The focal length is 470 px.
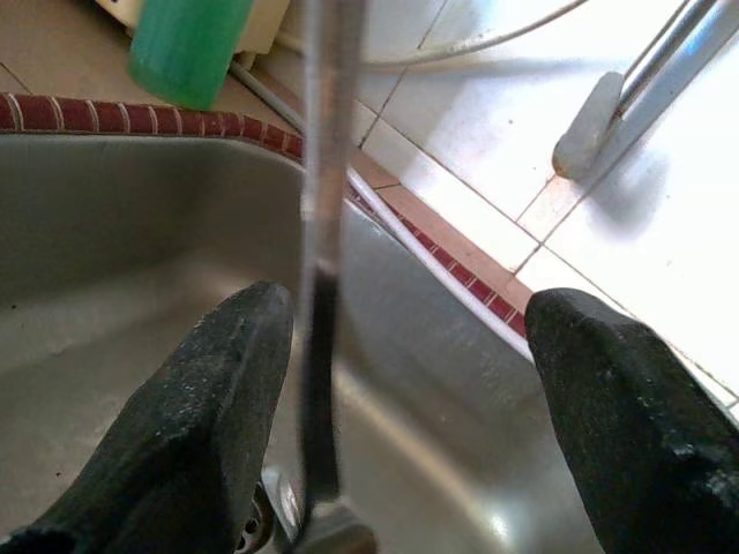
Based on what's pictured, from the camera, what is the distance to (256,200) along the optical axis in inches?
14.36

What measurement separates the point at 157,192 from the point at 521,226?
284 millimetres

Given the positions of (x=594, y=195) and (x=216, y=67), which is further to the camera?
(x=594, y=195)

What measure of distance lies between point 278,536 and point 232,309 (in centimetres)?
25.5

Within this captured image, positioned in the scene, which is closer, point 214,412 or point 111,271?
point 214,412

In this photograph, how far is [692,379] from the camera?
2.49 inches

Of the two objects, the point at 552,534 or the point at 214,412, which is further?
the point at 552,534

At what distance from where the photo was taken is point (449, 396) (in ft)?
1.164

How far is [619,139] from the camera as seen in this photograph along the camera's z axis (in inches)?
13.53

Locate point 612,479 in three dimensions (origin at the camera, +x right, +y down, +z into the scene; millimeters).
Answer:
(36, 31, 67)

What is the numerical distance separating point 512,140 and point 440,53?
90mm

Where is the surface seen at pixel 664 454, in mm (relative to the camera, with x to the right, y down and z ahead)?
(37, 23, 57)

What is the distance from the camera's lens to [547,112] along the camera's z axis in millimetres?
361

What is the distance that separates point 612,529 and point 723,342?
35.9cm

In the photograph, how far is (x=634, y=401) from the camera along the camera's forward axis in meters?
0.063

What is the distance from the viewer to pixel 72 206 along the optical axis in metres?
0.260

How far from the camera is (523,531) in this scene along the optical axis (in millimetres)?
327

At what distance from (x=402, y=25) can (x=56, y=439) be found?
39.4 cm

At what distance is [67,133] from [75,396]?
0.162m

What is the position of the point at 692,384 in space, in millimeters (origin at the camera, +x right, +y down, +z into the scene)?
(44, 16, 62)

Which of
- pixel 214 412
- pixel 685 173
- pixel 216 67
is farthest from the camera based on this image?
pixel 685 173

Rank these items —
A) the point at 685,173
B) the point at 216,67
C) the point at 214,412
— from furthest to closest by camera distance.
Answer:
the point at 685,173
the point at 216,67
the point at 214,412

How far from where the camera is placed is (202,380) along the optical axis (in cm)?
6.4
